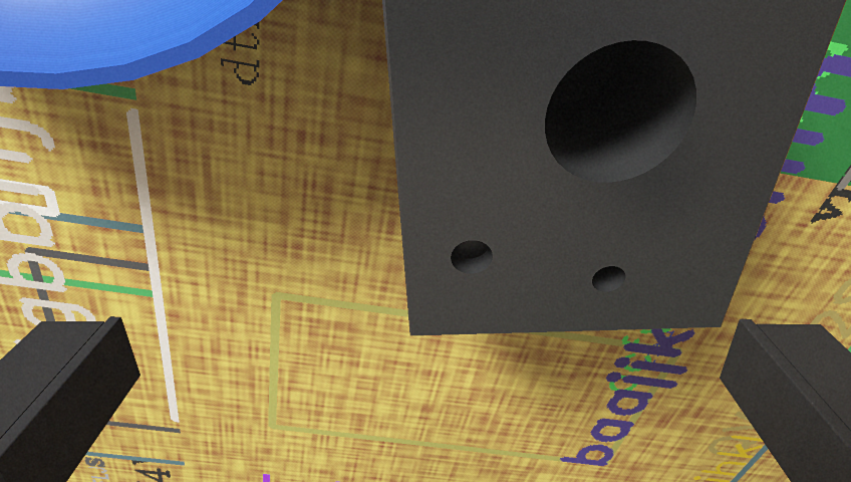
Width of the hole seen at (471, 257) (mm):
9
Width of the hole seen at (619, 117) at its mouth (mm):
27
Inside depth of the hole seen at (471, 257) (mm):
6
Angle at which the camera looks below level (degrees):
55
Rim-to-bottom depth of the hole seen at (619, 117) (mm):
43
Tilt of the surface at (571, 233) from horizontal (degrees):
0
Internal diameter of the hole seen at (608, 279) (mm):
7
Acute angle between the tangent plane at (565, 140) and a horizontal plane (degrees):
90
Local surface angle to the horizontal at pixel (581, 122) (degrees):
90
